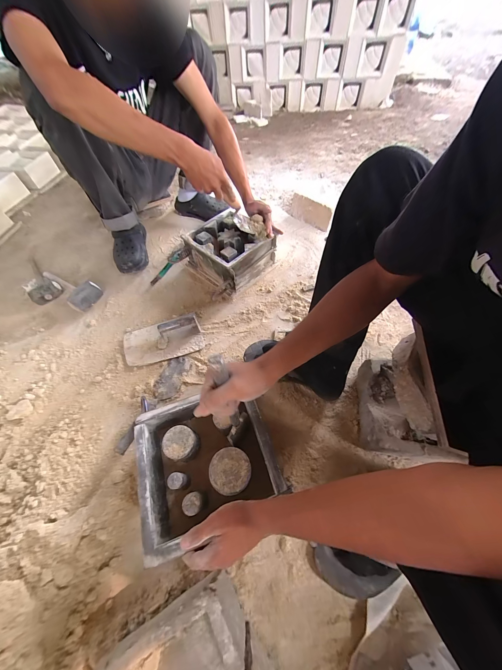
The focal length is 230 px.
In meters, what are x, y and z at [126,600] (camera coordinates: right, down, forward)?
(-0.222, 0.473, 0.419)

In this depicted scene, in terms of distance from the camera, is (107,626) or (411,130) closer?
(107,626)

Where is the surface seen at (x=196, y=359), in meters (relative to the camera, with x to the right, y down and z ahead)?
(-0.155, 0.070, 0.668)

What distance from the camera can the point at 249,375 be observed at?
0.316 metres

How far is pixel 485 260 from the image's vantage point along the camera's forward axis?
22.1 centimetres

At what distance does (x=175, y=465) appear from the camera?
486mm

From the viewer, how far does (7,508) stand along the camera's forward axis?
1.576 ft

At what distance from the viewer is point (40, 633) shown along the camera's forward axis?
380mm

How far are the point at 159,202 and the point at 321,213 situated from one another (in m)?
0.671

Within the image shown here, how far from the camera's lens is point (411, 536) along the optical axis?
191 millimetres

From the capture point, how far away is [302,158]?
1.435 meters

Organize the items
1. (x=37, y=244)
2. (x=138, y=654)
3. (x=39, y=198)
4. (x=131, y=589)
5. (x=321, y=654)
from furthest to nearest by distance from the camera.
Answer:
(x=39, y=198) > (x=37, y=244) > (x=131, y=589) > (x=321, y=654) > (x=138, y=654)

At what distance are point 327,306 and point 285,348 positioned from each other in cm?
9.4

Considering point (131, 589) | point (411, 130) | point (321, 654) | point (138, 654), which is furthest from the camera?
point (411, 130)

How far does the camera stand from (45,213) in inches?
42.36

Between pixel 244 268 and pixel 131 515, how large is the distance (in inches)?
27.31

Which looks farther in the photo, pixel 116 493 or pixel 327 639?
pixel 116 493

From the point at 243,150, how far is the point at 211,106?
95.9 centimetres

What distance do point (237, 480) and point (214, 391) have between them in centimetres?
21.2

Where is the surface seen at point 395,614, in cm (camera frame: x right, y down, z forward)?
(24.8, 48.0, 40.4)

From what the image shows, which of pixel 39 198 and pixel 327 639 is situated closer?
pixel 327 639

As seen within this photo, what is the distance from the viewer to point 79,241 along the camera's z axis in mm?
959

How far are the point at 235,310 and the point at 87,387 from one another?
46.8 cm
